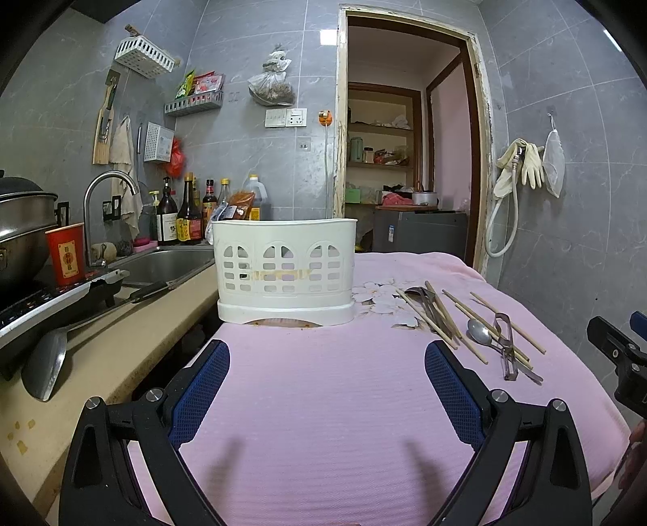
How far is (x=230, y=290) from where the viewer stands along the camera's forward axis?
0.30m

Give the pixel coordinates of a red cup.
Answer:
(67,253)

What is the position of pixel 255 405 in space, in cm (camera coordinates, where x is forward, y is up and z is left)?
(16.6, -10.1, 5.3)

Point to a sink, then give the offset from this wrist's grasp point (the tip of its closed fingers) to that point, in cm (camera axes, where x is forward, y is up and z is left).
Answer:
(162, 265), offset (59.7, 6.1, 56.2)

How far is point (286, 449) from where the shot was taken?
128mm

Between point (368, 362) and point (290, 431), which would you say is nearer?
point (290, 431)

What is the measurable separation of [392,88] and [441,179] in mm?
1039

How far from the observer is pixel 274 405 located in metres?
0.17

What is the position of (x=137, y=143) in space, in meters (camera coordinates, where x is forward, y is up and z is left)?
(0.634, 0.488, 0.704)

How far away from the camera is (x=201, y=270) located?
502 millimetres

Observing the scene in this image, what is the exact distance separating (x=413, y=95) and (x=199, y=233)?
89.36 inches

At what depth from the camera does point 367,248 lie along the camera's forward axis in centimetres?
192.2

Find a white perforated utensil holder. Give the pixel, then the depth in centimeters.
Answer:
(285, 271), 28.6 centimeters

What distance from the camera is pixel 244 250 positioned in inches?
11.05

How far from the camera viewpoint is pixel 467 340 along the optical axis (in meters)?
0.26

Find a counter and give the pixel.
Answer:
[101, 356]

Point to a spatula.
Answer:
[49,360]

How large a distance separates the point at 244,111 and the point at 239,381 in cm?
105.5

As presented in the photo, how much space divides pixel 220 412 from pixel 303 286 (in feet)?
0.57

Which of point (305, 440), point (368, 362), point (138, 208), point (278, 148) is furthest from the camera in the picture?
point (278, 148)

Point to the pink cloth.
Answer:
[324, 405]

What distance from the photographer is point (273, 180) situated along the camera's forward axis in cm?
94.0
